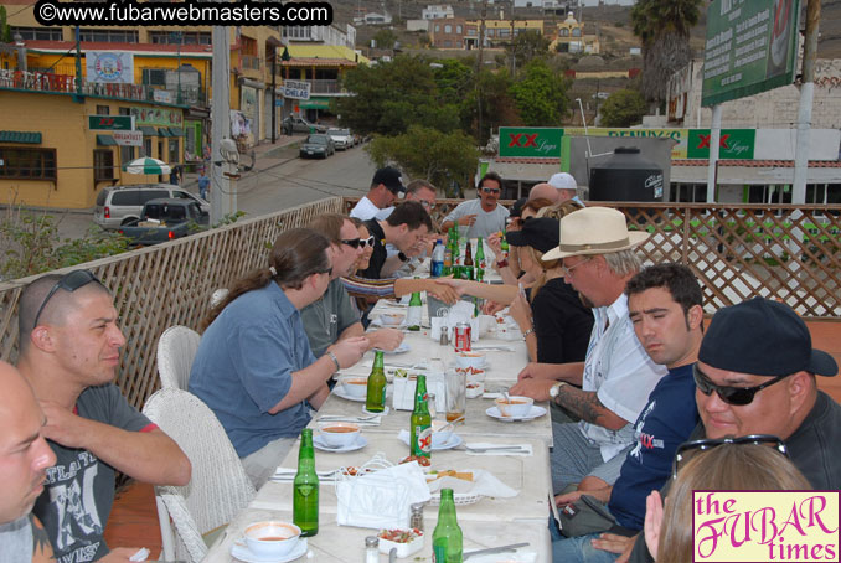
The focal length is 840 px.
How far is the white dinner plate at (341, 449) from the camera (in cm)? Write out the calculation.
Edge pixels: (313, 444), (367, 444)
Physical size parallel to the image plane ≈ 17.6 cm
Apparent size = 367 - 313 = 54 px
Depth = focal length * physical size / apparent size = 840 * 17.6 / 54 = 273.8 cm
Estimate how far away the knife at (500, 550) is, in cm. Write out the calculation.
Edge pixels: (463, 556), (529, 545)
Physical size parallel to the image plane ≈ 16.0 cm
Apparent size = sqrt((529 - 463)^2 + (556 - 545)^2) = 67 px
Depth = focal length * physical size / apparent size = 840 * 16.0 / 67 = 200.6 cm
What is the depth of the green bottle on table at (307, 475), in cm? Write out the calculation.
Edge pixels: (306, 428), (306, 537)
Physical size parallel to the image plane ≈ 28.2 cm
Apparent size = 537 - 428 = 109 px
Depth = focal length * physical size / apparent size = 840 * 28.2 / 109 = 217.3 cm
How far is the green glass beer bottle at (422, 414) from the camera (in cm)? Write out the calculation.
Edge pixels: (422, 374), (420, 463)
Physical size parallel to the image plane ≈ 27.9 cm
Apparent size = sqrt((422 - 420)^2 + (463 - 374)^2) = 89 px
Depth = focal length * physical size / apparent size = 840 * 27.9 / 89 = 263.3 cm
